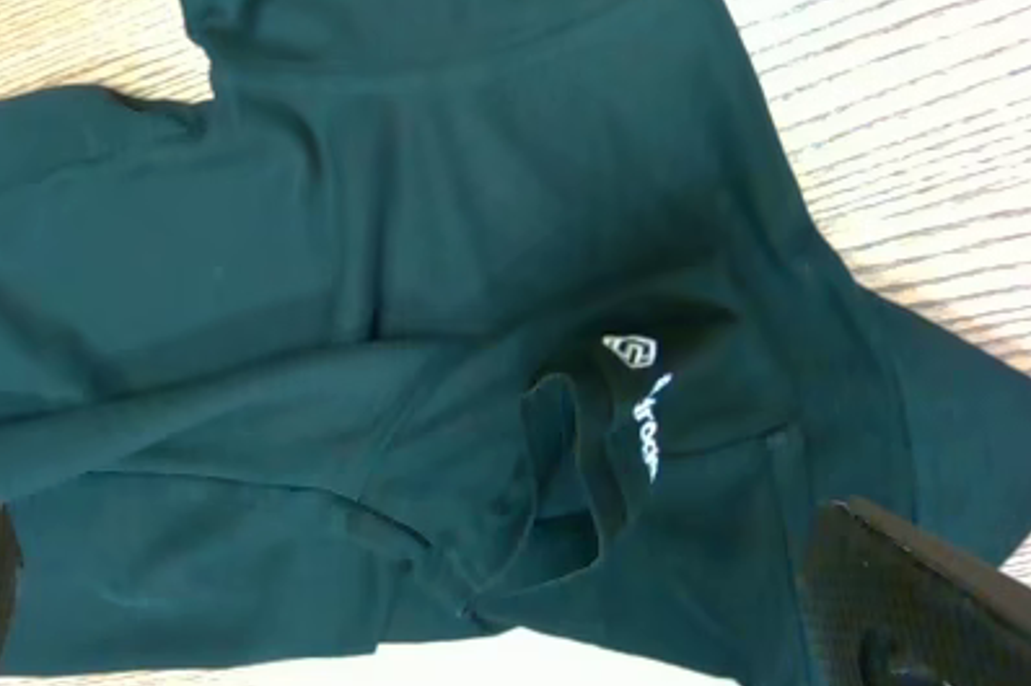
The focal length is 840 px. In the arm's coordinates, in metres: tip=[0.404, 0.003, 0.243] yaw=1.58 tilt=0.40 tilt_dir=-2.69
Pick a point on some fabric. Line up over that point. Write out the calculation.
Fabric: pixel (395, 343)
Going straight down, the gripper lands at: (521, 277)
Gap right in the image ≈ -0.051 m
Gap up in the image ≈ -0.029 m
Image right, in the arm's axes = (cos(yaw), sin(yaw)) = (cos(1.58), sin(1.58)) = (-0.009, 1.000)
Image up, in the arm's axes = (-sin(yaw), cos(yaw)) = (-1.000, -0.009)
Move = gap right × image right + gap up × image up = -0.051 × (-0.009, 1.000) + (-0.029) × (-1.000, -0.009) = (0.029, -0.051) m
Target = tip + move = (0.404, 0.003) + (0.029, -0.051) = (0.433, -0.048) m
Length of the move = √(0.029² + (-0.051)²) = 0.059 m
Lined up already (within 0.02 m)? 0.059 ≥ 0.02, so no
